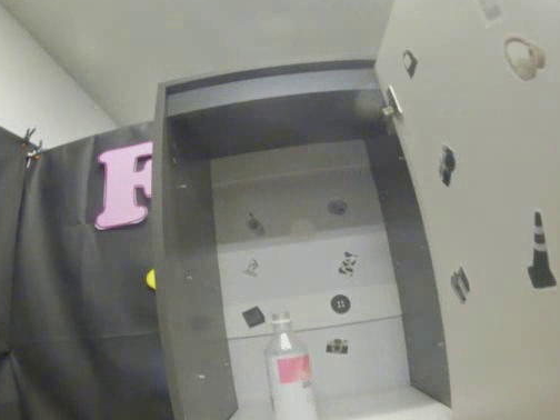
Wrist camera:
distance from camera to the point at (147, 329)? Maybe 95.0 centimetres.
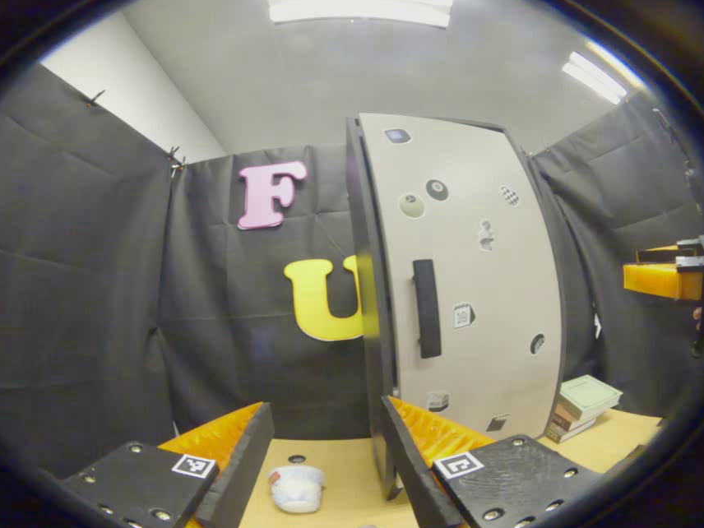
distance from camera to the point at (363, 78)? Maybe 197.6 centimetres.
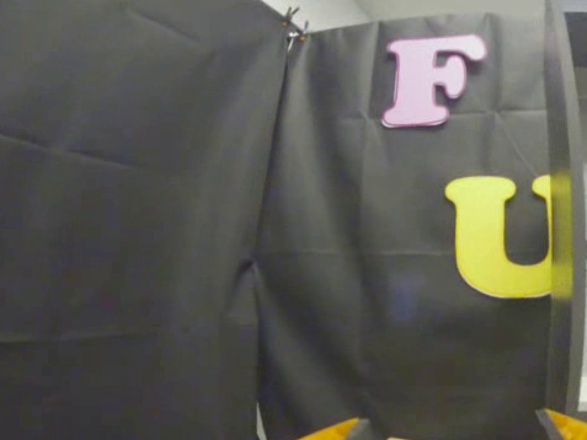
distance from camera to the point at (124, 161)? Maybe 88.8 centimetres.
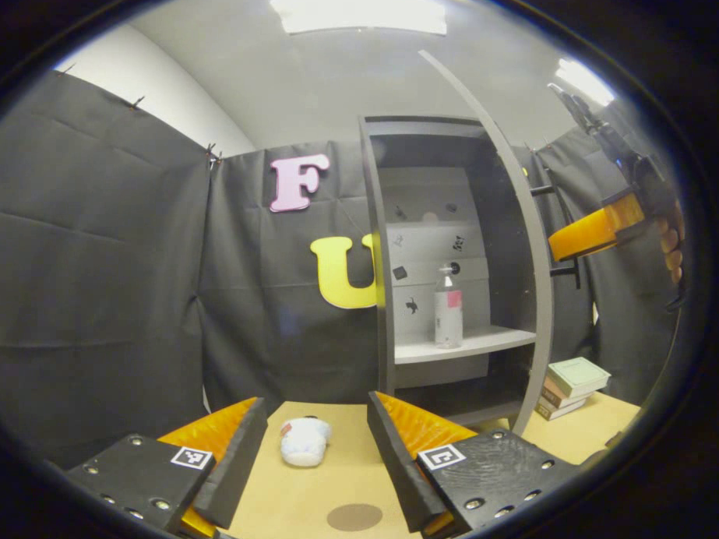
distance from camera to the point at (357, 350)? Maybe 100.4 centimetres.
